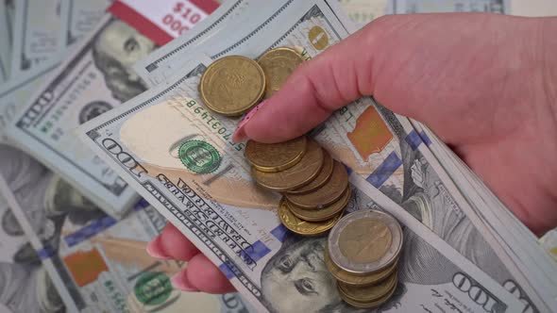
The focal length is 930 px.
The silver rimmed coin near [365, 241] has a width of 2.5 cm.
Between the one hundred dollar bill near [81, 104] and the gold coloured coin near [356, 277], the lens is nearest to the gold coloured coin.
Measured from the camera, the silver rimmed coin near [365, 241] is 30.8 cm away.
